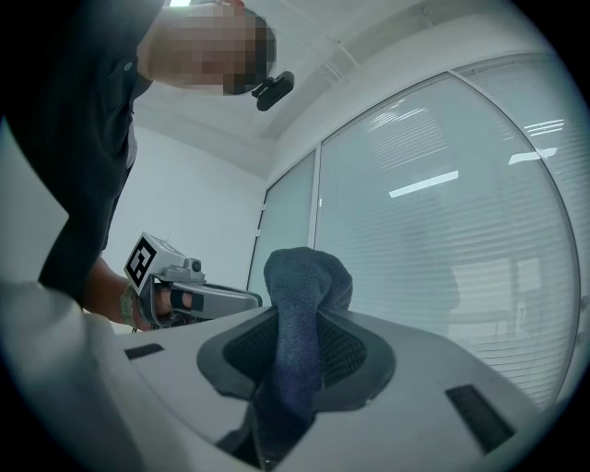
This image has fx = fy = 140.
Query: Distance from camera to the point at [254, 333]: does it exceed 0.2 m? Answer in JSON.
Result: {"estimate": false}
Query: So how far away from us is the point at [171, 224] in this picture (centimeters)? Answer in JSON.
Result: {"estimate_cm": 110.2}
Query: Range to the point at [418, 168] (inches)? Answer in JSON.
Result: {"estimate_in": 15.9}
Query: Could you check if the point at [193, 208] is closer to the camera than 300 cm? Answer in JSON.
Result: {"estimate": true}
